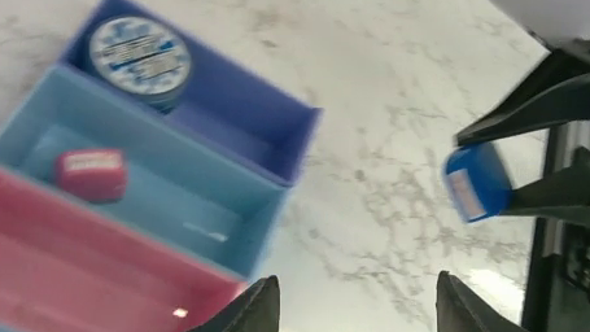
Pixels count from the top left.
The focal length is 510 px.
- How far does the camera sit from the pink bin @ <33, 263>?
- ~0.330 m.
- I need the distance from the fingertips to the pink eraser @ <90, 173>.
- ~0.241 m.
- Operator check: the pink bin @ <33, 263> left or right of TCP?
- Left.
- Is the blue bin @ <193, 199> positioned less than 0.7 m from the arm's fingertips? Return a boolean.
- True
